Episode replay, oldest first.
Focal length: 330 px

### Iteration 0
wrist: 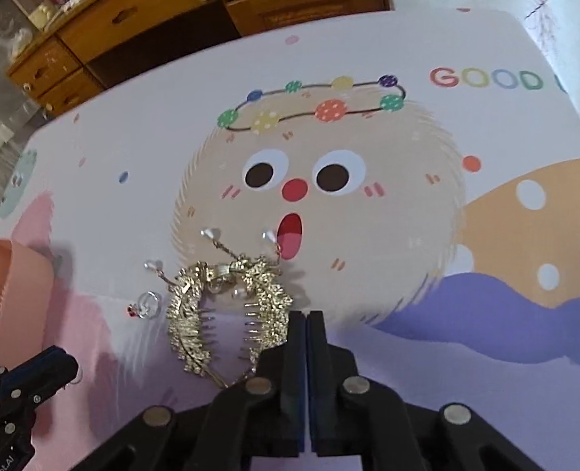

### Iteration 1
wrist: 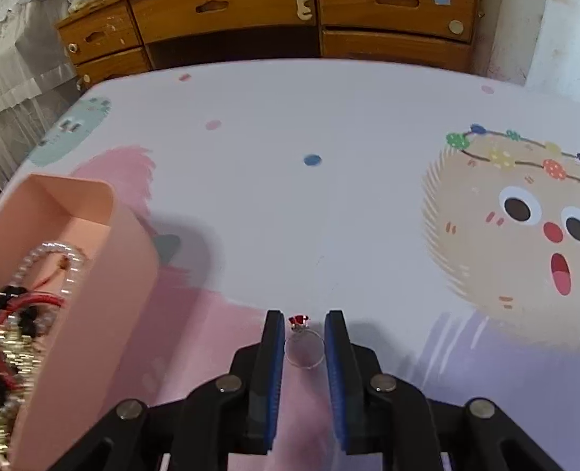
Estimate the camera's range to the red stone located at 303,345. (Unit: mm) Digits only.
133
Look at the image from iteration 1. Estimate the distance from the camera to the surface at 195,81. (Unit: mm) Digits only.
289
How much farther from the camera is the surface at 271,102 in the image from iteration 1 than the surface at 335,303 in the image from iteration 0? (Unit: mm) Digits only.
95
